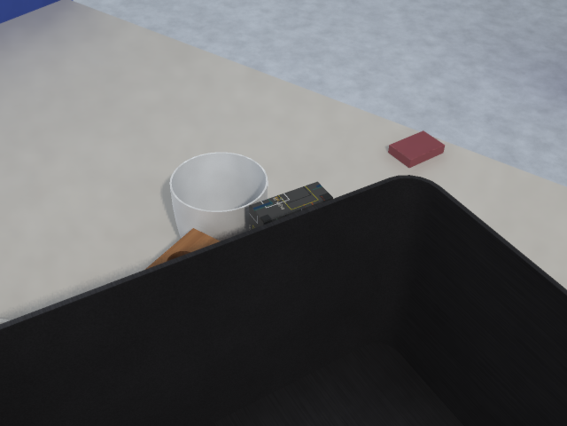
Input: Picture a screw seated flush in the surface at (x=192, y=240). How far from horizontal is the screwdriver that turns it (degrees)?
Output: 90
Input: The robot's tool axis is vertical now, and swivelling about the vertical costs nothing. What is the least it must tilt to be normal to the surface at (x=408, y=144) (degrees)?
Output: 0
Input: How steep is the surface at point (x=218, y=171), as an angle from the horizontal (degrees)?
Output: 88
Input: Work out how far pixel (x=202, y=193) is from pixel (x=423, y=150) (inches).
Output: 10
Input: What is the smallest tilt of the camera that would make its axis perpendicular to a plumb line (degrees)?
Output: 41
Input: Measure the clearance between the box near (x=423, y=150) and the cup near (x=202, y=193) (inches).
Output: 7
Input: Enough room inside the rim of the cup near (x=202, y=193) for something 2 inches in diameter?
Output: yes
